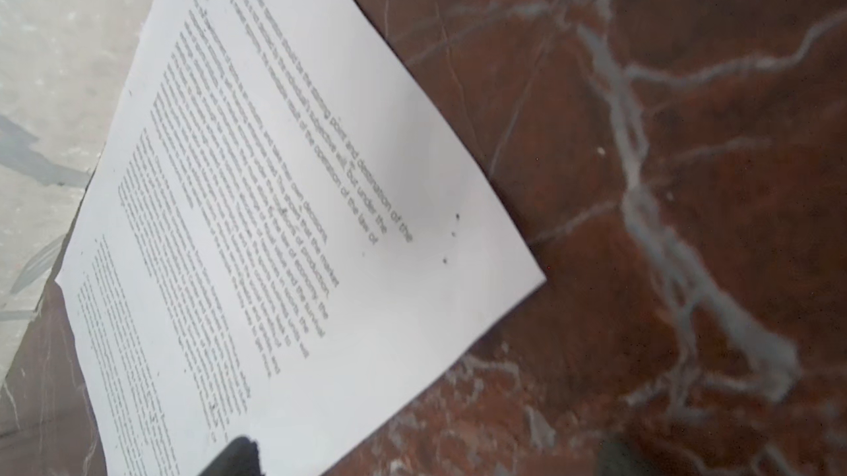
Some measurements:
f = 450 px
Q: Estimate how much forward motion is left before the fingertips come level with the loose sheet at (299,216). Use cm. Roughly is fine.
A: ~8 cm
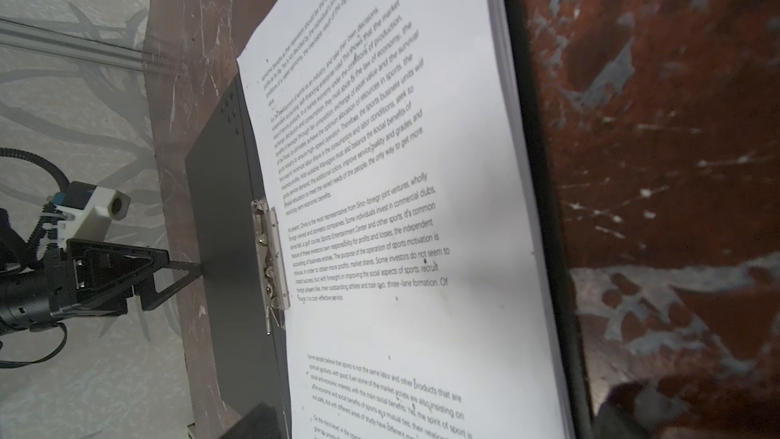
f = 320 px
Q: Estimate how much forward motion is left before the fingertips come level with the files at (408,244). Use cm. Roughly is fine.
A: ~6 cm
